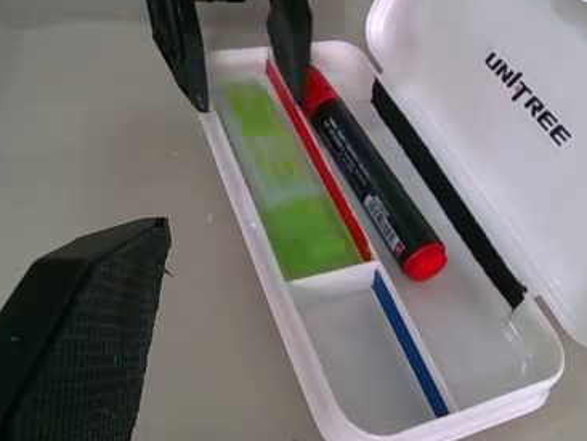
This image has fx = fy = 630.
If a curtain were drawn across the photo starting from the left edge, would the dark logo be hidden before the centre is? Answer: no
Starting at the middle of the photo, does the path to the dark logo head away from or towards the left border? Answer: away from
